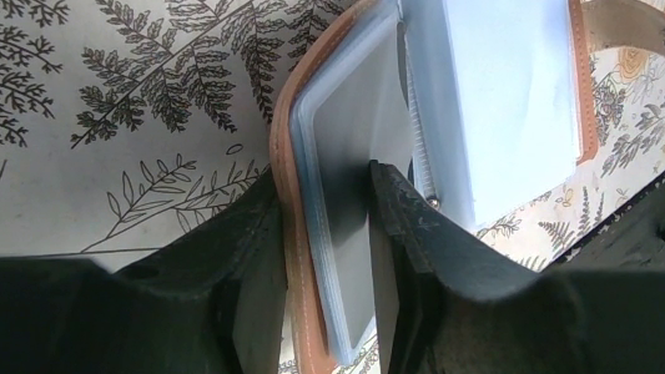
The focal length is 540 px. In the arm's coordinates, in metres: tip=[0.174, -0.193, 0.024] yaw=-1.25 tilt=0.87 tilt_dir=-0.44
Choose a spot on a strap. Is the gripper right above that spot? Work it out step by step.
Strap: at (628, 21)
Where the gripper would land: (334, 175)
Gap right in the picture ≈ 0.151 m
Gap up in the picture ≈ 0.032 m
Picture right, in the arm's axes = (cos(yaw), sin(yaw)) = (cos(-1.25), sin(-1.25)) = (0.315, -0.949)
Picture up, in the arm's axes = (-sin(yaw), cos(yaw)) = (0.949, 0.315)
Move = gap right * picture right + gap up * picture up = 0.151 * (0.315, -0.949) + 0.032 * (0.949, 0.315) = (0.078, -0.133) m
New position = tip + move = (0.174, -0.193) + (0.078, -0.133) = (0.252, -0.326) m
Distance to move = sqrt(0.078^2 + (-0.133)^2) = 0.154 m
Lined up (within 0.02 m)? 0.154 >= 0.02, so no
